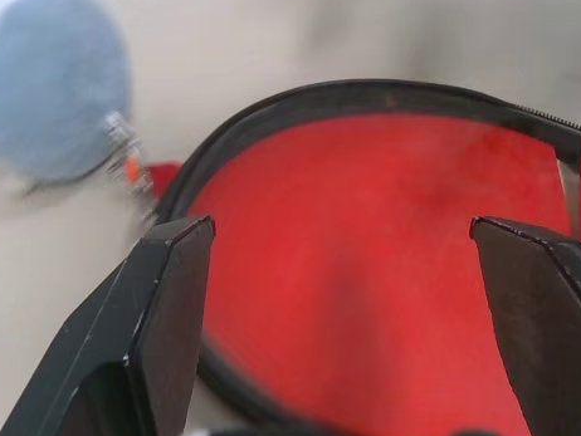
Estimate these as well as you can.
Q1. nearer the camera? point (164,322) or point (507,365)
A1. It looks like point (164,322) is nearer.

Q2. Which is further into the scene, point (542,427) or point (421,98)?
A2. Point (421,98) is farther.

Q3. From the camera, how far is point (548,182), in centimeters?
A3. Looks like 19.4 cm.

